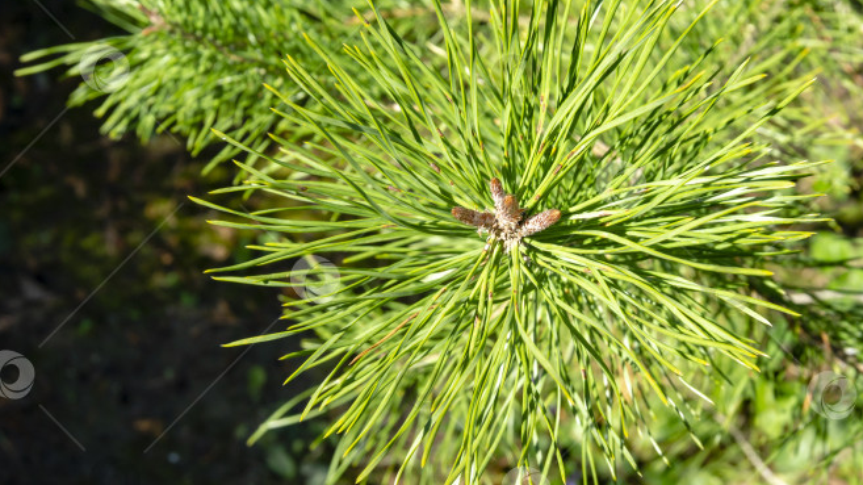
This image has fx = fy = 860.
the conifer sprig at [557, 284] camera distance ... 19.5 cm.
